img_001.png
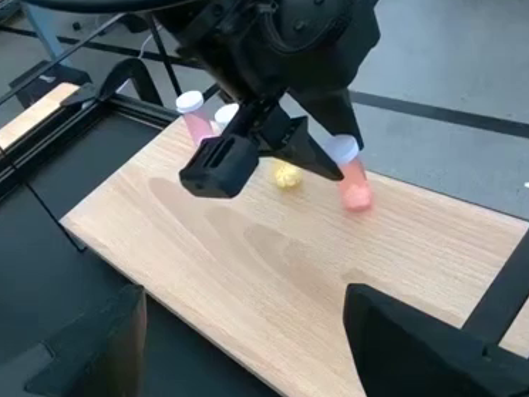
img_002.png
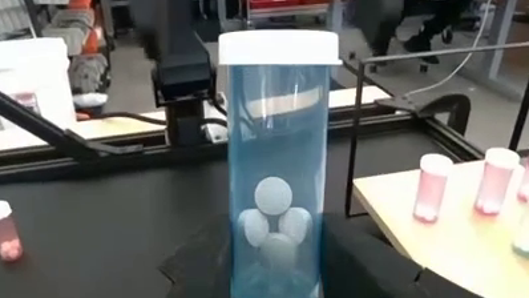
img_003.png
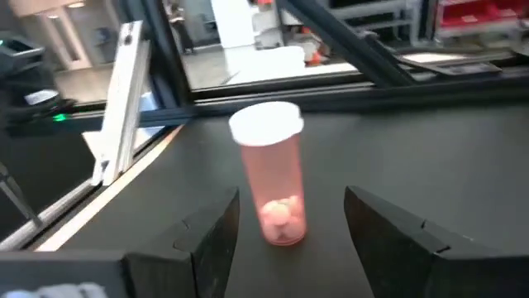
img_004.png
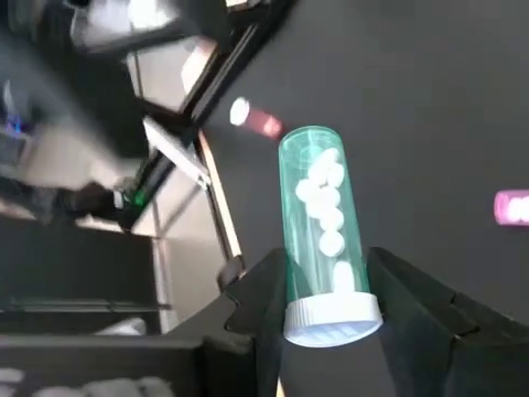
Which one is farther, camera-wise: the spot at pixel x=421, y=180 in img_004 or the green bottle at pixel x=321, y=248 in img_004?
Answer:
The spot at pixel x=421, y=180 in img_004
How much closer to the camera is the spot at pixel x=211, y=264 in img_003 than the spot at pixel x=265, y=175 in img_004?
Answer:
37.9 centimeters
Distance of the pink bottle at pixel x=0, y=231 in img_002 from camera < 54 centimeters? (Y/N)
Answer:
Y
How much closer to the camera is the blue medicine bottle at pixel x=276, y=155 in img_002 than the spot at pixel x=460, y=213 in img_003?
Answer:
2.6 centimeters
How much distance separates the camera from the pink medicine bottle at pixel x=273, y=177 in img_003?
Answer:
10.6 centimeters
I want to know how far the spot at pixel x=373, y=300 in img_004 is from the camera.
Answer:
9.0 centimeters
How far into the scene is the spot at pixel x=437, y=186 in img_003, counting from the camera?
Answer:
14.0 centimeters
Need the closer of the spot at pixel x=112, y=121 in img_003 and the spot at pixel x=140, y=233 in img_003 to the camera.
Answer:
The spot at pixel x=140, y=233 in img_003
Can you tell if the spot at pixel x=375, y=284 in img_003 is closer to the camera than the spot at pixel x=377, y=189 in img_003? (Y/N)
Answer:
Y
